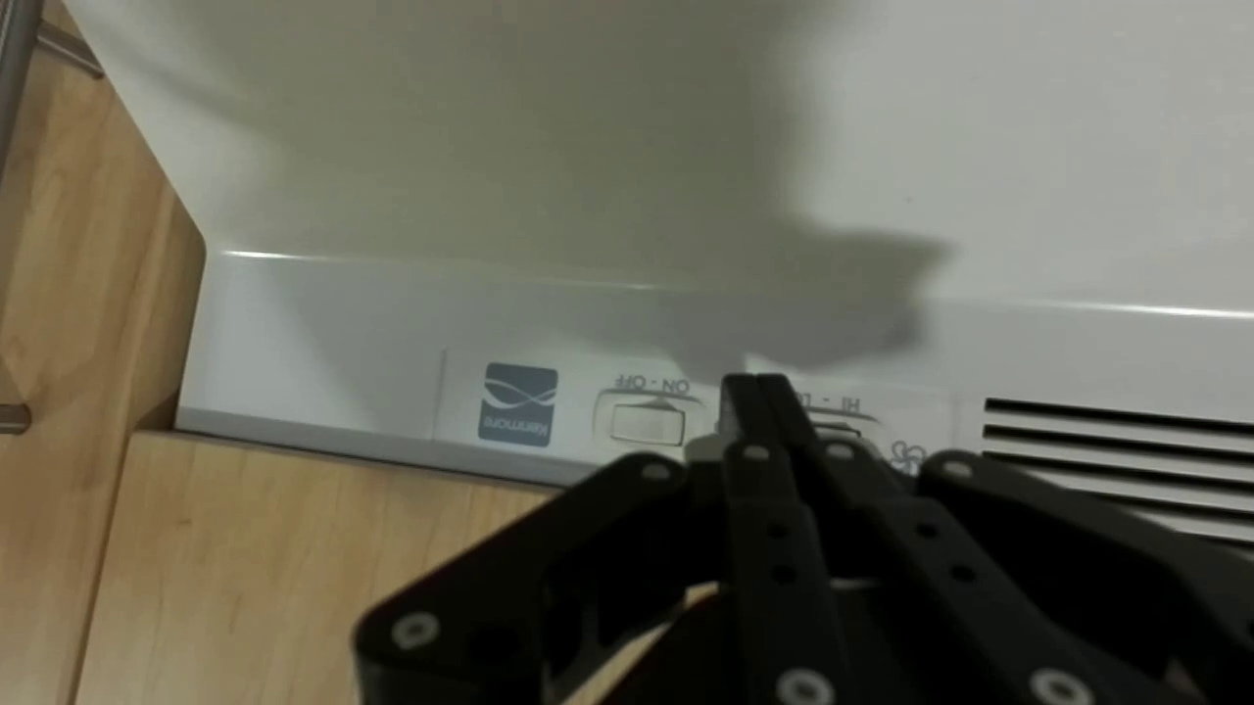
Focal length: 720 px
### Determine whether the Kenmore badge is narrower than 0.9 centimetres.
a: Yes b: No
b

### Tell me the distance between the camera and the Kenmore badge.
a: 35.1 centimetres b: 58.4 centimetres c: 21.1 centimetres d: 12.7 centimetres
c

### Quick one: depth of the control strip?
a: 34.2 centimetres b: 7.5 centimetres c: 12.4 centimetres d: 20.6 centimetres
d

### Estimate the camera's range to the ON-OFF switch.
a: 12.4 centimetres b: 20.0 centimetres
b

